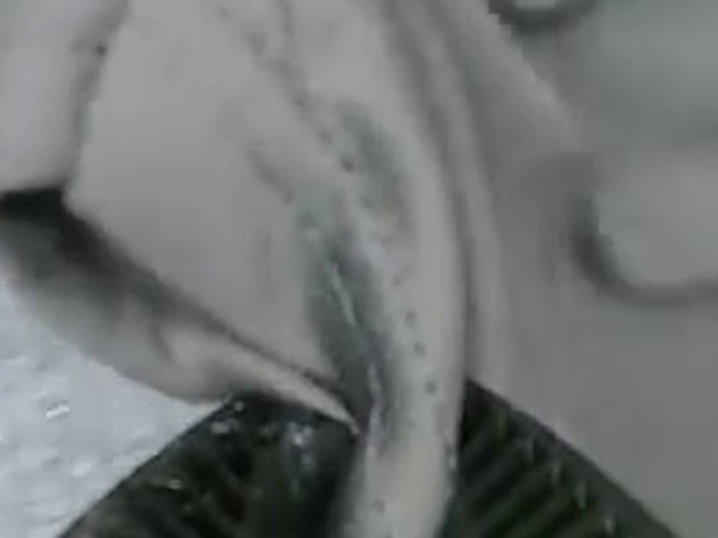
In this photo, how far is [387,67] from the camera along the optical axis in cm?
15.1

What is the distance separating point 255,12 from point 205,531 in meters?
0.066

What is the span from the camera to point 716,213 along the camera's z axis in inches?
7.07

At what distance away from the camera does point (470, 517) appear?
11.3 cm

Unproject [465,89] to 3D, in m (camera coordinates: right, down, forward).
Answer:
(0.014, -0.024, 0.167)

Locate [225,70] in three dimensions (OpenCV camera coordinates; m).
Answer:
(-0.016, -0.023, 0.147)

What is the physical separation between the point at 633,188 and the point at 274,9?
0.198ft

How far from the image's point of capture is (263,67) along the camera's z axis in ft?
0.484

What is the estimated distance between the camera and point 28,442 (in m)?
0.193

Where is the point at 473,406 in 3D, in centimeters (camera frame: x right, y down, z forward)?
(1.2, 1.4, 12.9)

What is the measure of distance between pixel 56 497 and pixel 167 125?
0.078m

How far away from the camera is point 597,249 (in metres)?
0.181

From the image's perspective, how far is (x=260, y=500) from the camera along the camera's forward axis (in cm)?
11.2

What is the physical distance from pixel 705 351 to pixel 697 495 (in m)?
0.025

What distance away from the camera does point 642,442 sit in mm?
193

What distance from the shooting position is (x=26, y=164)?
0.491ft

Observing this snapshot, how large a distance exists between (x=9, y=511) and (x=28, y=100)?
0.255 ft
